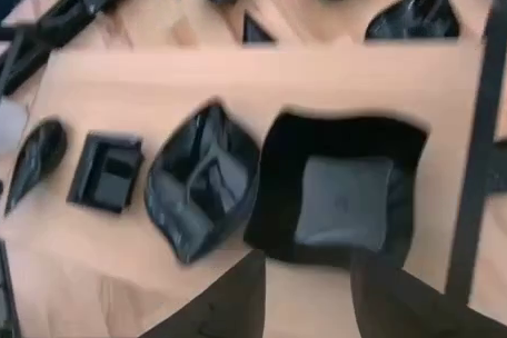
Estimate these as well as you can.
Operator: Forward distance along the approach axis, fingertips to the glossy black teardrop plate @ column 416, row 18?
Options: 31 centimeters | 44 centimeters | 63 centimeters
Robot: 31 centimeters
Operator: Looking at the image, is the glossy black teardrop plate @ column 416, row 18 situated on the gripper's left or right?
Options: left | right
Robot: right
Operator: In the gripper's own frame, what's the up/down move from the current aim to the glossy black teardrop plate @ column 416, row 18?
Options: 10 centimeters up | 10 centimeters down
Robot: 10 centimeters up
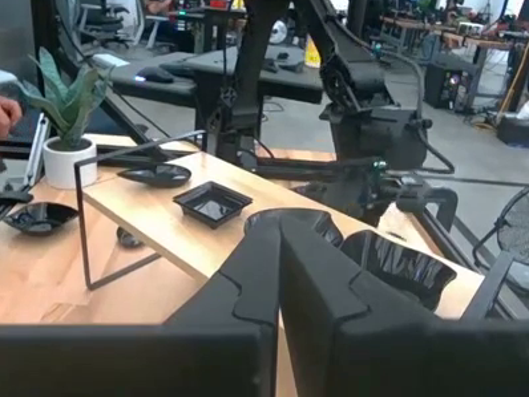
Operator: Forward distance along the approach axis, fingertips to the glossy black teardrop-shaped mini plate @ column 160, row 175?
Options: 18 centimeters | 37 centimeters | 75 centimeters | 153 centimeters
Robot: 37 centimeters
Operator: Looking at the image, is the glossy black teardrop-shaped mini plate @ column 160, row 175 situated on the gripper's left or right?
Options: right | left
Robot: left
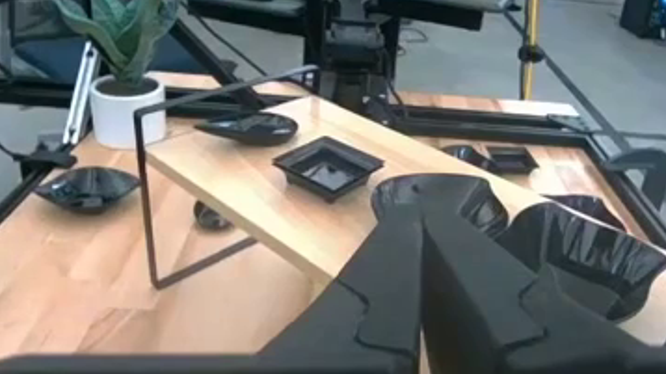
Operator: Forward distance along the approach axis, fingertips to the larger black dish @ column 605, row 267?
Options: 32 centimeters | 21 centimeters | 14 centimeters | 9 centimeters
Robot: 21 centimeters
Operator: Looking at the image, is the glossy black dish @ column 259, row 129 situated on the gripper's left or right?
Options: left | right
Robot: left
